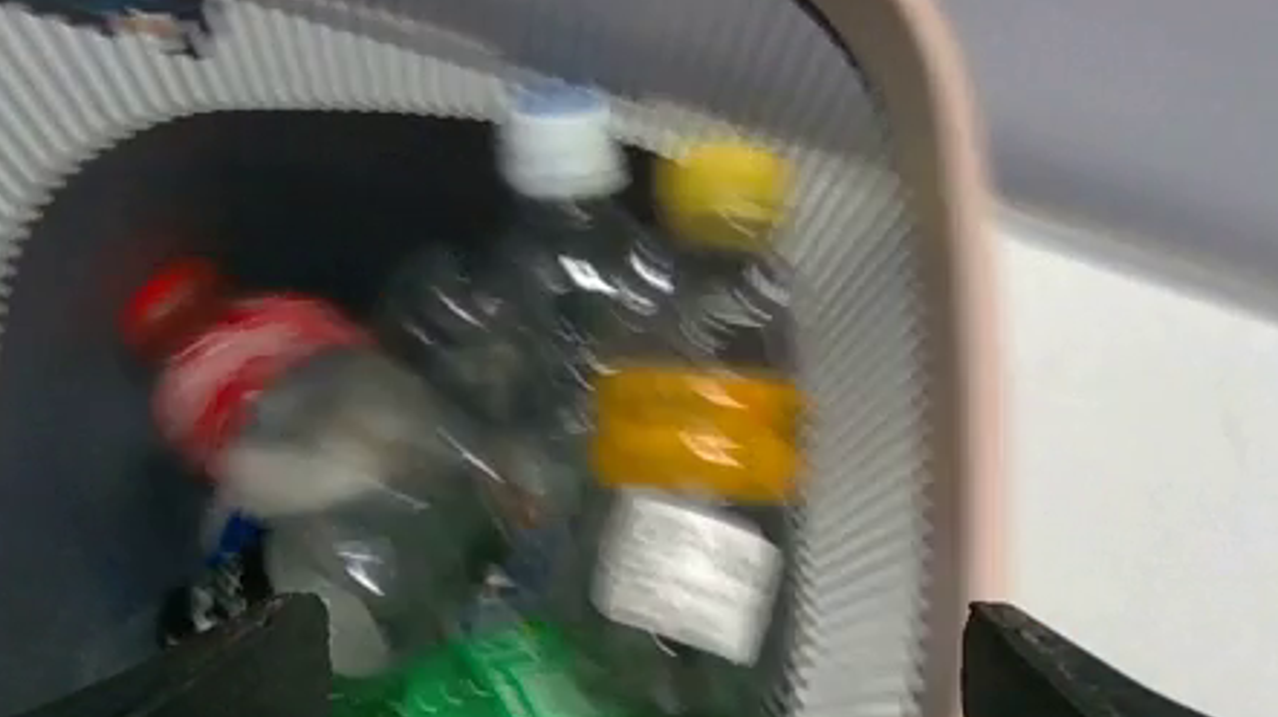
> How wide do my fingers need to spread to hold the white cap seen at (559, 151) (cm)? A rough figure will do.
about 3cm
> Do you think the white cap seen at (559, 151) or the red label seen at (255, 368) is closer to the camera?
the white cap
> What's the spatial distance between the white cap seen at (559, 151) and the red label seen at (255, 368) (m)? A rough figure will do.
about 0.12m
